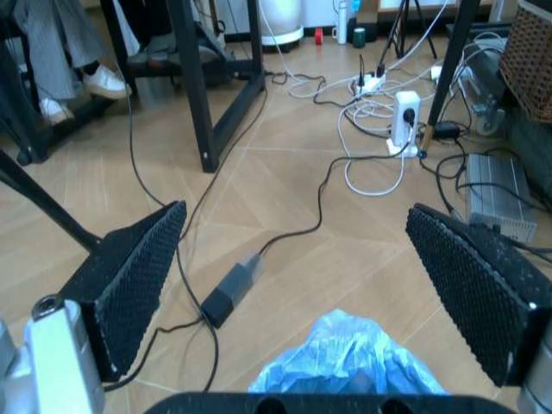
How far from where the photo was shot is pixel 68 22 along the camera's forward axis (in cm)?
122.0

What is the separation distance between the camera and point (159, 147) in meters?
1.25

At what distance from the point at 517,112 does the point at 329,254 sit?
0.80 meters

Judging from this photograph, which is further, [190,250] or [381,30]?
[381,30]

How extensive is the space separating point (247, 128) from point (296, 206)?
20.88 inches

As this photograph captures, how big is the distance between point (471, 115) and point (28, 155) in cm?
192.7

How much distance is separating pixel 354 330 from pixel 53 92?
1538 mm

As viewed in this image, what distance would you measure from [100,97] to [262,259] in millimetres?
1400

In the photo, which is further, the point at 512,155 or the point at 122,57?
the point at 122,57

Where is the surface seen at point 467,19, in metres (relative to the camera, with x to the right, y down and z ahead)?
(0.517, -0.383, 0.749)

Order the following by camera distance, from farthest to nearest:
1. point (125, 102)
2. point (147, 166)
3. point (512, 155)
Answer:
1. point (125, 102)
2. point (147, 166)
3. point (512, 155)

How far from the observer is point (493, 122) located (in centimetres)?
101.1

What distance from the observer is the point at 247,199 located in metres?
0.92

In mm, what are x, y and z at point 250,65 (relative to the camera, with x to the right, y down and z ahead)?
(-144, -607, 1571)

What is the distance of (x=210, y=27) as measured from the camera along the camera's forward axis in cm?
179.2

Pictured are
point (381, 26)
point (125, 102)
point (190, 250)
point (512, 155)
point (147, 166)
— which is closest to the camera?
point (190, 250)

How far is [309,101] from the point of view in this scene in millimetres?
1429

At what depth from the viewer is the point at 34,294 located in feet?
2.44

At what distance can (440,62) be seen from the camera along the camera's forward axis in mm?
1592

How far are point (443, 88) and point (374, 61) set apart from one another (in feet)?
3.34

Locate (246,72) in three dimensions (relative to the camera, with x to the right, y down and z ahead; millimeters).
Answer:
(-170, -581, 1579)

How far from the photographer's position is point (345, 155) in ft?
3.42
